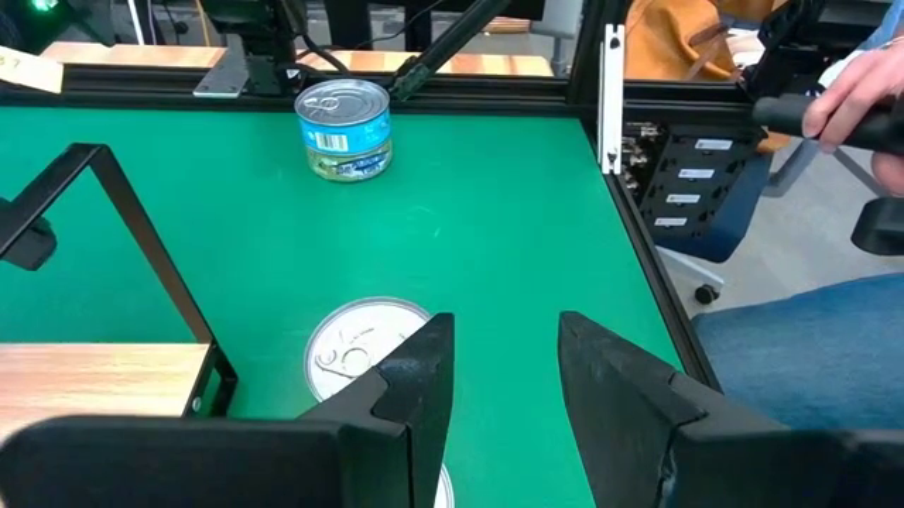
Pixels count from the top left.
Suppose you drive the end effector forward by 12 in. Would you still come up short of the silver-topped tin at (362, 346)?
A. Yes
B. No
B. No
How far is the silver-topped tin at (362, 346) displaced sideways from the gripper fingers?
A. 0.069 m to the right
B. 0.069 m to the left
B. 0.069 m to the left
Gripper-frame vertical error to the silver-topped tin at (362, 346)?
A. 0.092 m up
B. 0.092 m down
B. 0.092 m down
